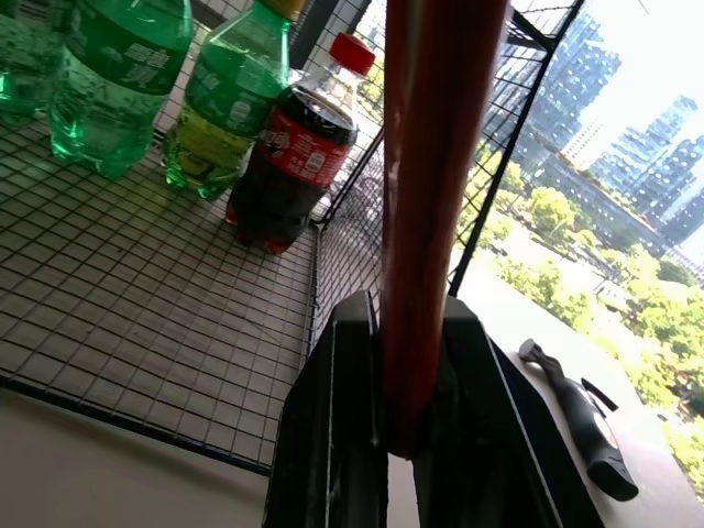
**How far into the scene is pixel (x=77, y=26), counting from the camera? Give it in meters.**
0.227

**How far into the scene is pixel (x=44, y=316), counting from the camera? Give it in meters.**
0.186

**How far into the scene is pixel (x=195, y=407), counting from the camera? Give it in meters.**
0.194

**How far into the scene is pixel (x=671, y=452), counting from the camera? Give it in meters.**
0.514

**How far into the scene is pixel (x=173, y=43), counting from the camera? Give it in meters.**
0.244

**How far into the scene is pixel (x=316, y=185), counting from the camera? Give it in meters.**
0.290

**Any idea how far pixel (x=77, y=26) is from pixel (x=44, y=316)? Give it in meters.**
0.154

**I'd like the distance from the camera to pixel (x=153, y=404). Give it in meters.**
0.183

